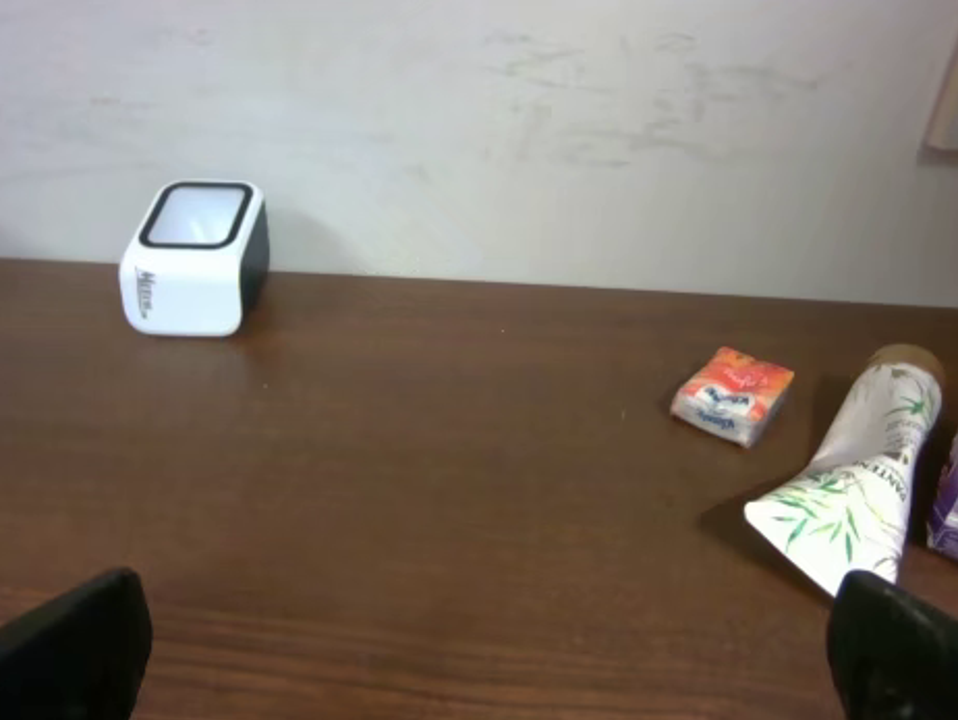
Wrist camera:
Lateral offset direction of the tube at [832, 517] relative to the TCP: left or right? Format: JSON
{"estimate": "right"}

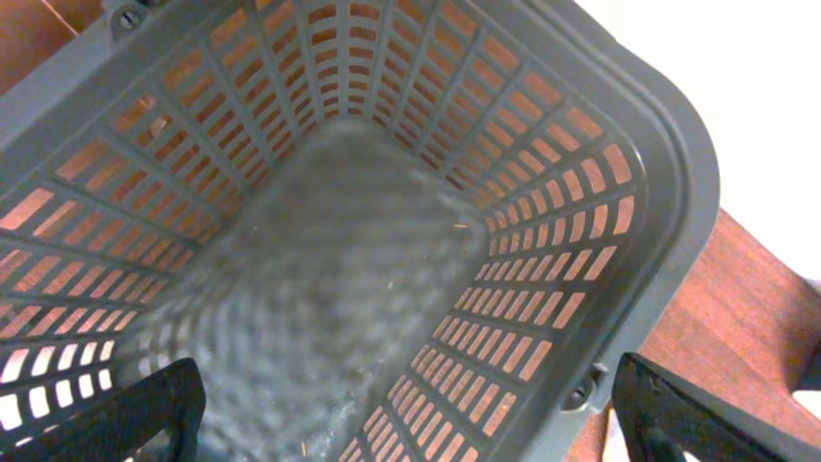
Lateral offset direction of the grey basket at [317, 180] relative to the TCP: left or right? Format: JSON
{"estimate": "left"}

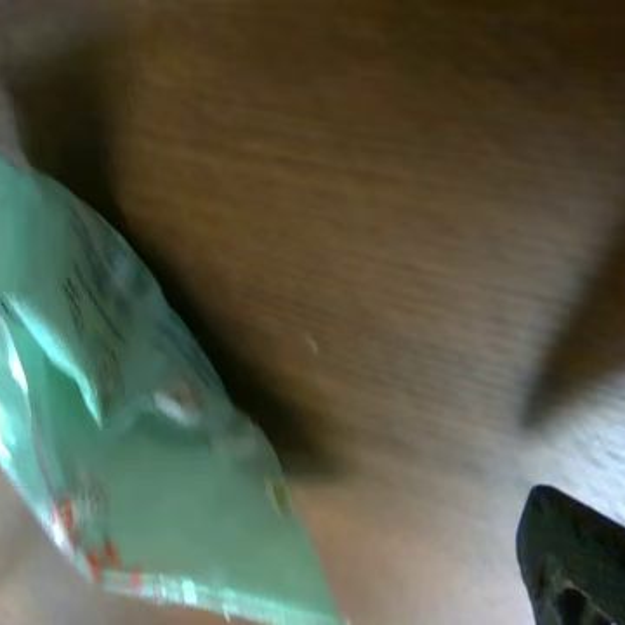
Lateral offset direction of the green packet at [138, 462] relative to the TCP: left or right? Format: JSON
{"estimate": "left"}

